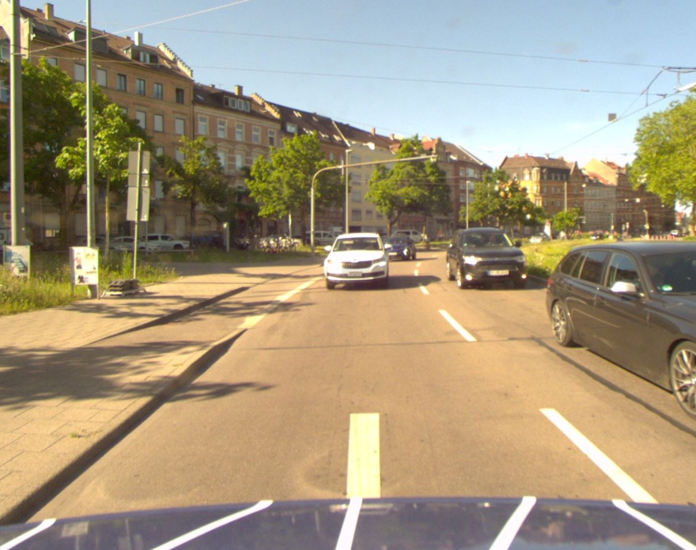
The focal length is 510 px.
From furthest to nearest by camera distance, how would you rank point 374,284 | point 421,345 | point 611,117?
point 611,117 > point 374,284 > point 421,345

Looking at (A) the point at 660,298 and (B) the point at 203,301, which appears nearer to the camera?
(A) the point at 660,298

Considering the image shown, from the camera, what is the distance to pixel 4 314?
386 inches

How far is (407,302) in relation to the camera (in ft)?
41.0

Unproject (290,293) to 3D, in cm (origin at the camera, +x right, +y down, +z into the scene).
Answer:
(-172, 52, 1557)

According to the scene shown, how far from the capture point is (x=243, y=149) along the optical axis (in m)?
60.8

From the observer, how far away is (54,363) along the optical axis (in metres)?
6.99

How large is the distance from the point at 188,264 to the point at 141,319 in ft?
56.0

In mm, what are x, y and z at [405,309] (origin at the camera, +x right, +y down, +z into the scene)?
(1302, 731, 11465)

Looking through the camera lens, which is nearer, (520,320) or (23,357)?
(23,357)

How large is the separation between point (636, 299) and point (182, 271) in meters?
20.2

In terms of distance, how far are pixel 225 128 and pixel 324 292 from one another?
54294mm

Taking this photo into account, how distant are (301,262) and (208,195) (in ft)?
40.1

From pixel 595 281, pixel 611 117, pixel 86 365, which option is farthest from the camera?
pixel 611 117

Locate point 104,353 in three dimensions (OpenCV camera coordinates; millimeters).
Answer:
(-3533, 1117, 7601)

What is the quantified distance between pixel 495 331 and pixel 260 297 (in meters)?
7.67

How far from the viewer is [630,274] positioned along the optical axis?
18.9ft

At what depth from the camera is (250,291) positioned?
1648cm

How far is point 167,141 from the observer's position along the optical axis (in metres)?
53.0

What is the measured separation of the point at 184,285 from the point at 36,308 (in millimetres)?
6471

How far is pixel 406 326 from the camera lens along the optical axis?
9.52m

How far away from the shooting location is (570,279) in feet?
22.2

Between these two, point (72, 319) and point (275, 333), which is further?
point (72, 319)
